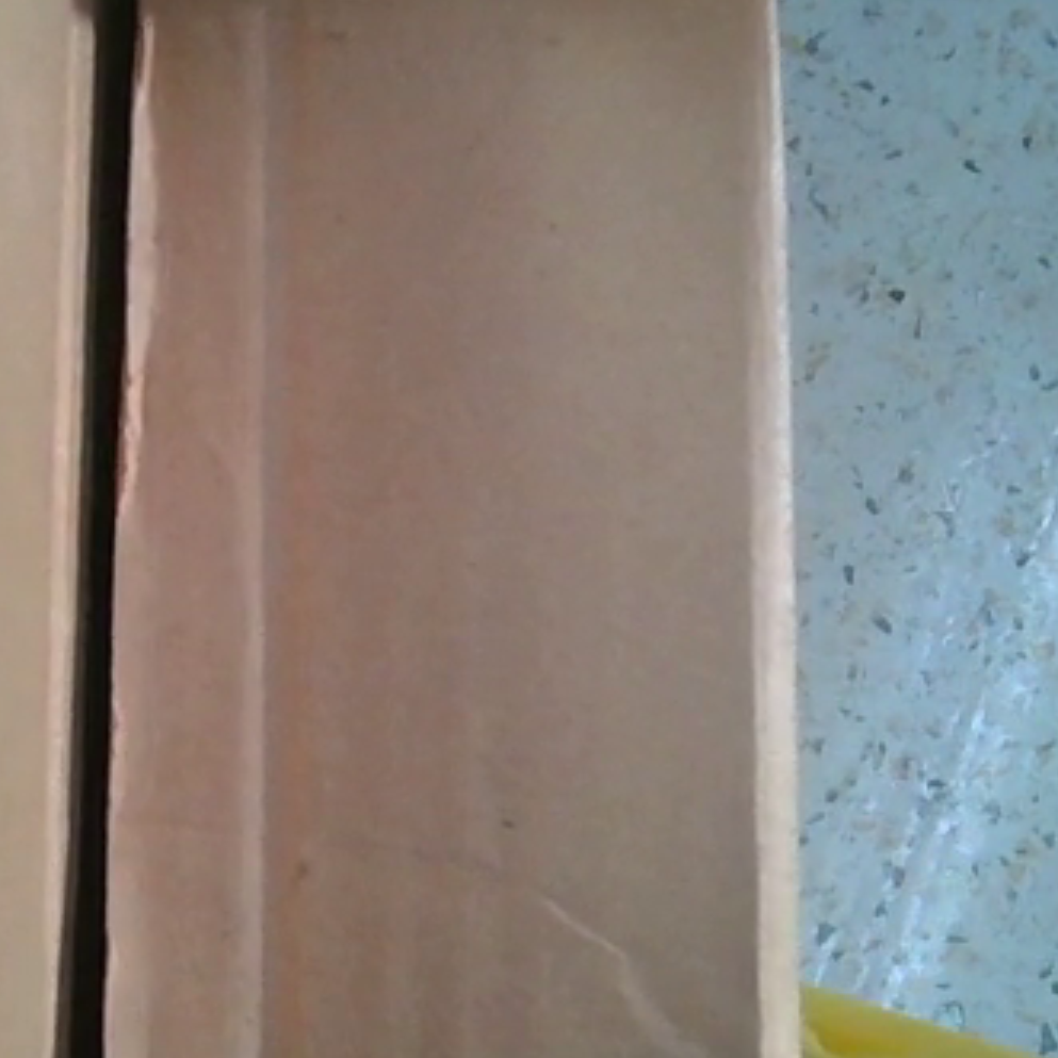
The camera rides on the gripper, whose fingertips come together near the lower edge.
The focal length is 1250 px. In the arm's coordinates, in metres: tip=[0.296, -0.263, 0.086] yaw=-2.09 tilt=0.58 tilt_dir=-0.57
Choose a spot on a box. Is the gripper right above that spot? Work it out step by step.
Box: pixel (436, 618)
Where the gripper would land: (387, 1040)
Error right in the image ≈ 0.002 m
Error up in the image ≈ 0.029 m
Image right, in the arm's axes = (cos(yaw), sin(yaw)) = (cos(-2.09), sin(-2.09)) = (-0.496, -0.868)
Image up, in the arm's axes = (-sin(yaw), cos(yaw)) = (0.868, -0.496)
Move = error right × image right + error up × image up = 0.002 × (-0.496, -0.868) + 0.029 × (0.868, -0.496) = (0.024, -0.016) m
New position = tip + move = (0.296, -0.263) + (0.024, -0.016) = (0.320, -0.279) m
Distance to move = √(0.024² + (-0.016)²) = 0.029 m
Lined up (within 0.02 m)? 0.029 ≥ 0.02, so no
